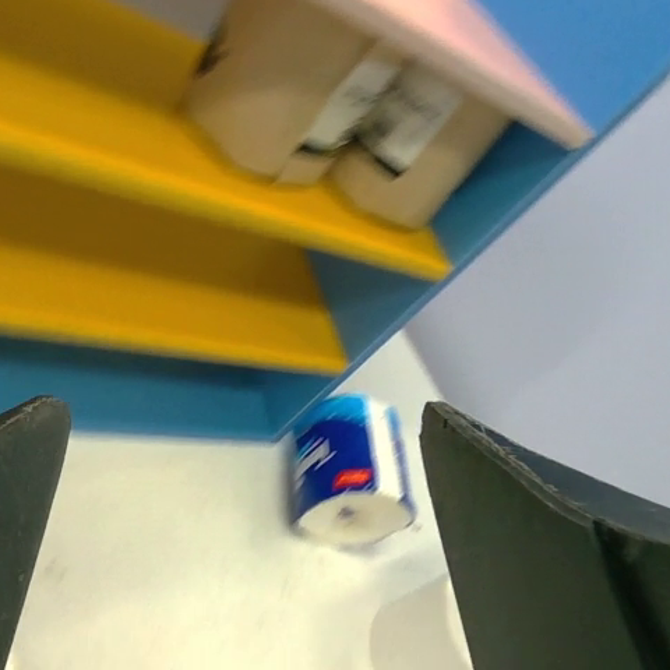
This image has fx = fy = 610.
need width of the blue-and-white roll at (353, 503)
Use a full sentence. The blue-and-white roll at (353, 503) measures 10.4 cm across.
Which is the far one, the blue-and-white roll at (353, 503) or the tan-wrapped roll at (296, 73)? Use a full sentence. Of the two, the blue-and-white roll at (353, 503) and the tan-wrapped roll at (296, 73), the farther is the blue-and-white roll.
